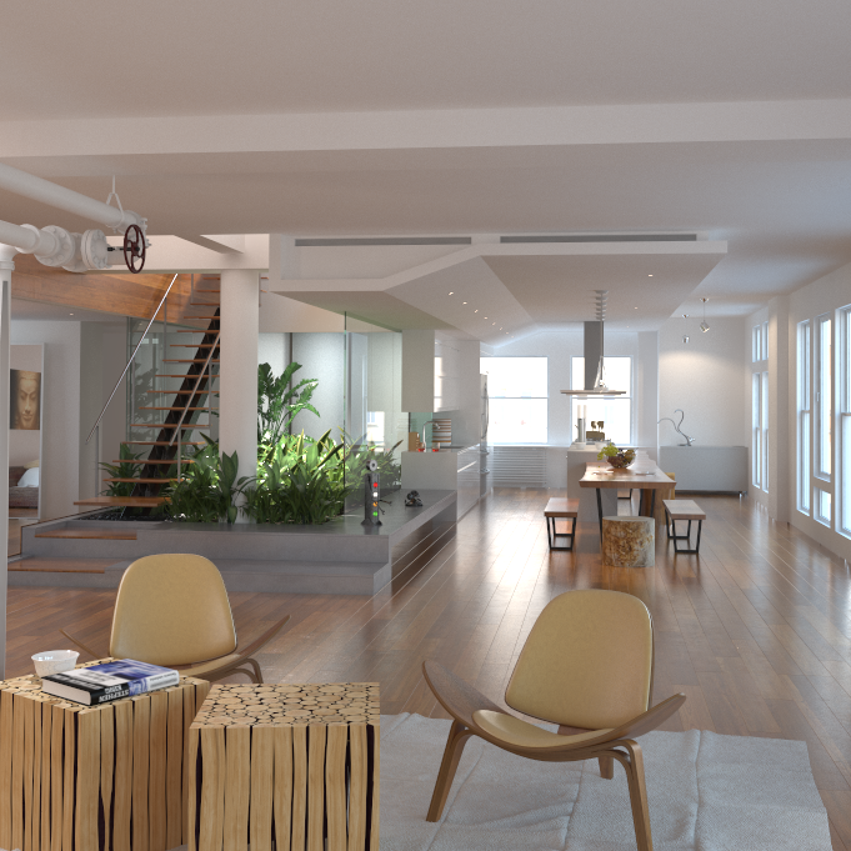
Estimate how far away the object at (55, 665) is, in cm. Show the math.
Opposite edges: (33, 664), (79, 652)
Physical span ≈ 15.9 cm
Span in pixels = √((79 − 33)² + (664 − 652)²) = 48 px
Focal length ≈ 1110 px
Depth = focal length × physical span / span in pixels = 1110 × 15.9 / 48 = 367.7 cm
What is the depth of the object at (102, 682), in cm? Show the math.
Opposite edges: (50, 694), (168, 668)
Physical span ≈ 39.5 cm
Span in pixels = √((168 − 50)² + (694 − 668)²) = 121 px
Depth = focal length × physical span / span in pixels = 1110 × 39.5 / 121 = 362.4 cm
